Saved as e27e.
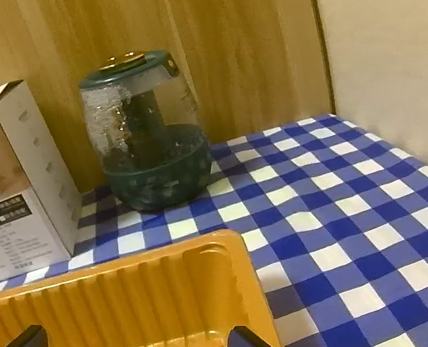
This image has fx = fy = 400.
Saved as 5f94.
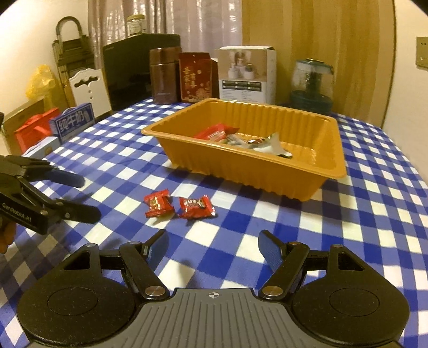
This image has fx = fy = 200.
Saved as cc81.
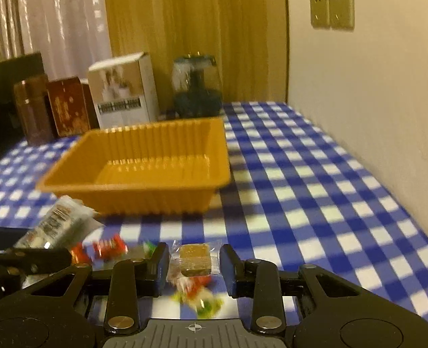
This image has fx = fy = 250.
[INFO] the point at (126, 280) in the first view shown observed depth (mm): 265
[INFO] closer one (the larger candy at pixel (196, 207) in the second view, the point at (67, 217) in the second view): point at (67, 217) in the second view
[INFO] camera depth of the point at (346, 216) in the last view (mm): 314
